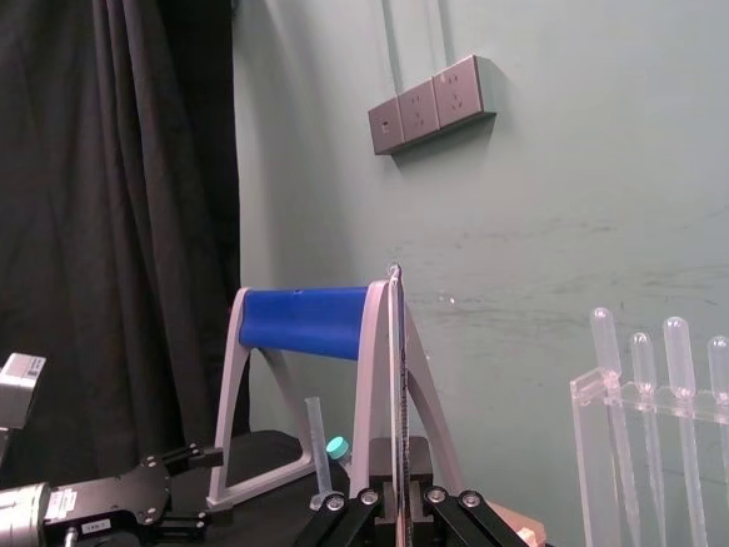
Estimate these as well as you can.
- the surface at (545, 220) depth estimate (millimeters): 718
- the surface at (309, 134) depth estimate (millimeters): 1175
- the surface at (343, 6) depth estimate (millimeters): 1015
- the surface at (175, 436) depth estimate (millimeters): 1063
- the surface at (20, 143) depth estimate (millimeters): 1126
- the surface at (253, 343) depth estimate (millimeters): 620
